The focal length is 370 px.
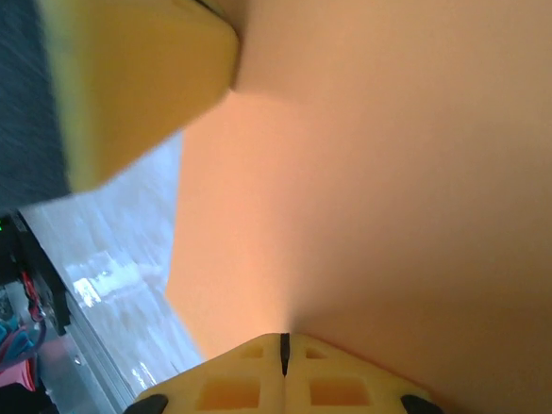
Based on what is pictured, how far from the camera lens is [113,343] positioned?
23.3 cm

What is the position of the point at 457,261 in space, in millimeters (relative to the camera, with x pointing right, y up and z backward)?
(28, -8, -56)

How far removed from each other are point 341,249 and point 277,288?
2.5 centimetres

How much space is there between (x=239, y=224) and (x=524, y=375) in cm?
6.7

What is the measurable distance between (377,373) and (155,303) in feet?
0.37

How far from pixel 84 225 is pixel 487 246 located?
7.91 inches

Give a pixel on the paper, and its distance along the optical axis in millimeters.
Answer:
[407, 173], 59 millimeters

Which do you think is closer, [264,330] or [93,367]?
[264,330]

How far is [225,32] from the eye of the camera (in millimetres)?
69

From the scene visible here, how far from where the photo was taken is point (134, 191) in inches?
5.47

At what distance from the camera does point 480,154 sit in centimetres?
5.0

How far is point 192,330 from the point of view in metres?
0.14

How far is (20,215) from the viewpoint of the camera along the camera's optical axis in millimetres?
344

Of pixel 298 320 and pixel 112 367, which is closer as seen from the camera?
pixel 298 320

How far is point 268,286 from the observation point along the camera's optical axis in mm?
94

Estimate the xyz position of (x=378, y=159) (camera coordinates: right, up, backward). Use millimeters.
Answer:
(17, 8, -62)

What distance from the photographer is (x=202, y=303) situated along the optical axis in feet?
0.41

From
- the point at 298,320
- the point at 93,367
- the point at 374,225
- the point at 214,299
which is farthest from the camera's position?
the point at 93,367
